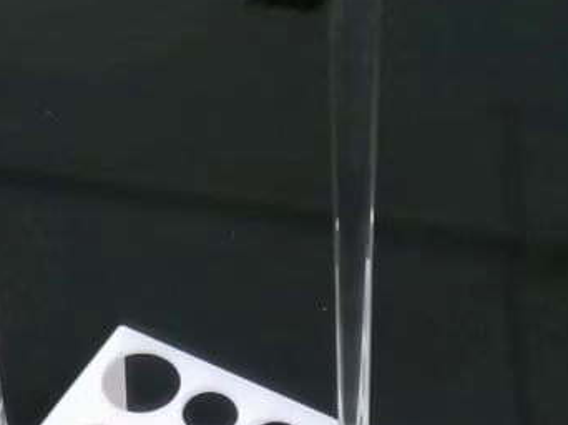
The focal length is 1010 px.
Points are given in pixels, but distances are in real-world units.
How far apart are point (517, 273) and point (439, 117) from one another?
0.144 metres

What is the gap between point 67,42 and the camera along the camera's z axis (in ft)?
2.365

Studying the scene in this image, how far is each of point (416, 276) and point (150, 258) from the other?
150 mm

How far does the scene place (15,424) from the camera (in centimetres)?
48.3

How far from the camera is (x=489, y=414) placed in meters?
0.513

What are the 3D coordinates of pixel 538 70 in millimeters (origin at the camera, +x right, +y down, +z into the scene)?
(181, -102, 739)

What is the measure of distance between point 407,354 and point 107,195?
0.664 feet

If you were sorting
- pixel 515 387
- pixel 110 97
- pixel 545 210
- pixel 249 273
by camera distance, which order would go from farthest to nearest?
pixel 110 97
pixel 545 210
pixel 249 273
pixel 515 387

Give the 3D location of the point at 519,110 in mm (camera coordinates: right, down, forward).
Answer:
(159, -70, 701)

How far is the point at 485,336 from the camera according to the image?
0.550 metres

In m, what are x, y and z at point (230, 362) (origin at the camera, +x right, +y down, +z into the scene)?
(-0.028, 0.077, 0.521)

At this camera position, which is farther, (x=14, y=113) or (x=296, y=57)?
(x=296, y=57)

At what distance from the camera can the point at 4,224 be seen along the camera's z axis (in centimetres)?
58.0

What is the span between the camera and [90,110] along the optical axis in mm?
665

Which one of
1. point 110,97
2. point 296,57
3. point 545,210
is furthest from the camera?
point 296,57

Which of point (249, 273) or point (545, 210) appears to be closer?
point (249, 273)

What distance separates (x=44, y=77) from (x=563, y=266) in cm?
35.9

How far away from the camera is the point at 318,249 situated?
1.924 feet

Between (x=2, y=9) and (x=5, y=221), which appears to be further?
(x=2, y=9)

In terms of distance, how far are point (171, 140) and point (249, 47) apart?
12.3cm

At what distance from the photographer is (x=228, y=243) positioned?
1.915ft

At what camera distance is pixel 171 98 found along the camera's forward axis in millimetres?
681

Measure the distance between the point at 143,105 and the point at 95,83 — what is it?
41 millimetres
